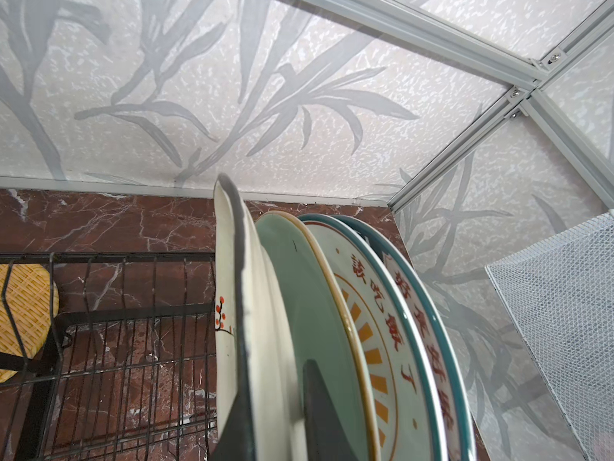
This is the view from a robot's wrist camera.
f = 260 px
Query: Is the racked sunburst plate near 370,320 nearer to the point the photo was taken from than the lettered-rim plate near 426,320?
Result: No
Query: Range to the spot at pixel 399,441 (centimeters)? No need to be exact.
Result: About 13 centimeters
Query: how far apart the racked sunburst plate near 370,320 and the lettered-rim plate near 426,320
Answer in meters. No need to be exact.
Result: About 0.03 meters
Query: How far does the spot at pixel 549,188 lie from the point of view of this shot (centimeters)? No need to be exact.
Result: About 51 centimeters
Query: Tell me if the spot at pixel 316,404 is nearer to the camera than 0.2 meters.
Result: Yes
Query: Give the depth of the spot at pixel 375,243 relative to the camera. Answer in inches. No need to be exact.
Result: About 6 inches
